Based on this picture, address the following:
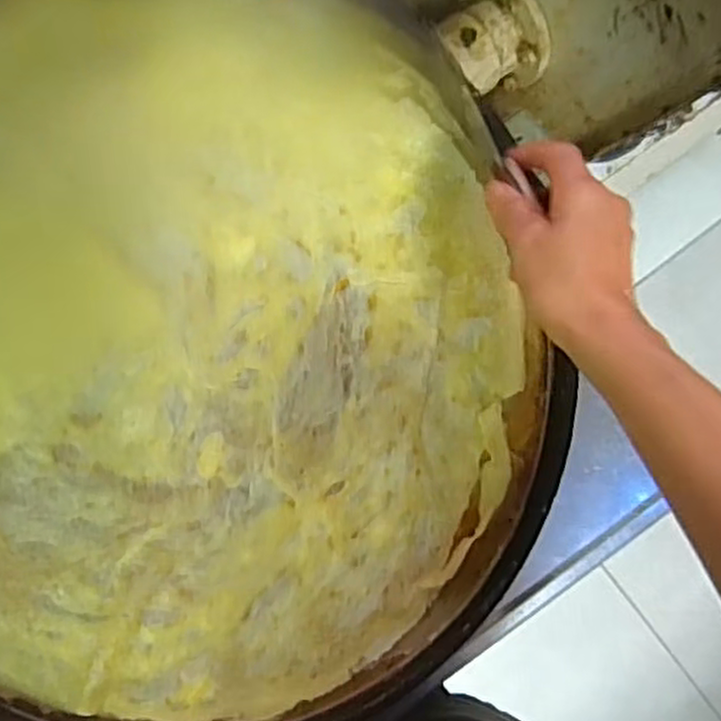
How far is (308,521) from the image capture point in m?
0.476

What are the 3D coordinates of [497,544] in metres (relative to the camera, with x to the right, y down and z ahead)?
(0.087, 0.124, 0.492)

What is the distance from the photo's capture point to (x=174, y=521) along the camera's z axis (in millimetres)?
463

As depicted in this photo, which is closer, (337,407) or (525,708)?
(337,407)

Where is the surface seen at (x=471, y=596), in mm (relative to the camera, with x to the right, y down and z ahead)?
(69, 158, 484)

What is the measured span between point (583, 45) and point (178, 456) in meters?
0.533

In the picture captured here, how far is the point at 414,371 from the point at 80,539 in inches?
10.00

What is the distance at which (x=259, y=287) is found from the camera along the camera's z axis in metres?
0.494

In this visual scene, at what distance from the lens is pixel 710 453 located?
0.325 meters

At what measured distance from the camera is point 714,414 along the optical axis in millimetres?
333

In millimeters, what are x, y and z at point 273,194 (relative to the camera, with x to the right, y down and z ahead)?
(-65, -116, 505)

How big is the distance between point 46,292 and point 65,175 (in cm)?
8.6

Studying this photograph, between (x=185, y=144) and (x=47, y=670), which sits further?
(x=185, y=144)

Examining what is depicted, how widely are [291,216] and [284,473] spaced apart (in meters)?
0.180

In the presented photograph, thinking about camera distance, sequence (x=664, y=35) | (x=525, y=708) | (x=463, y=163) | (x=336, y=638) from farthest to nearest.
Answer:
(x=525, y=708)
(x=664, y=35)
(x=463, y=163)
(x=336, y=638)

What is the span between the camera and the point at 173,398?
1.555ft

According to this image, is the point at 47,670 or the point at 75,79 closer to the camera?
the point at 47,670

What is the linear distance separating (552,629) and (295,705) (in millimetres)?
907

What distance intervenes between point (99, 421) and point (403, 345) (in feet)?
0.706

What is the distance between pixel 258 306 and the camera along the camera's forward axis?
1.614ft

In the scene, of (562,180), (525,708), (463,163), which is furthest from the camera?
(525,708)

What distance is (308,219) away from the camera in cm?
50.6

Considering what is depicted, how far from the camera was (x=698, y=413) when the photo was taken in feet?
1.095
